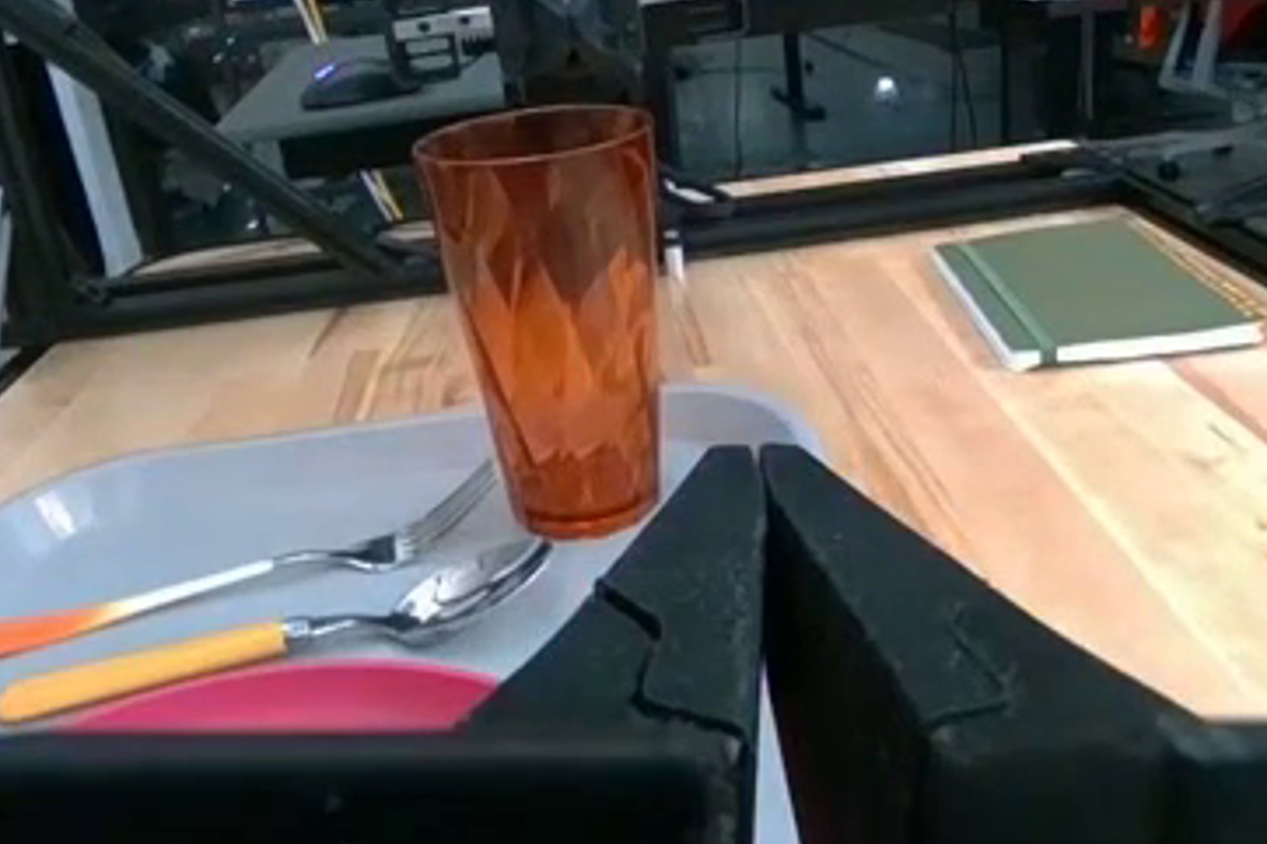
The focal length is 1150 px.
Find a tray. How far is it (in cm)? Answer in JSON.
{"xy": [159, 516], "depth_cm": 49.8}
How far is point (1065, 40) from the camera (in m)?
3.434
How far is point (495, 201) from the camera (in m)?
0.395
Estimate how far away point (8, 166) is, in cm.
69.6
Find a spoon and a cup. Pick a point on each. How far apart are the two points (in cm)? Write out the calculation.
Spoon: at (470, 586), depth: about 42.2 cm
Cup: at (540, 173), depth: about 38.8 cm
Difference in the image plane: about 15.2 cm
Depth difference = 42.2 - 38.8 = 3.4 cm
Straight-line distance = sqrt(difference in the image plane^2 + depth difference^2) = sqrt(15.2^2 + 3.4^2) = 15.6 cm
